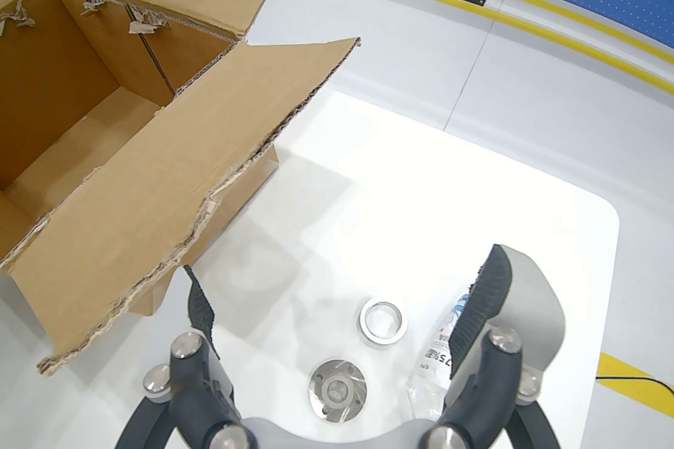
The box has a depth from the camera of 40.6cm.
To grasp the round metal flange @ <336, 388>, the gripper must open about 5.5cm.
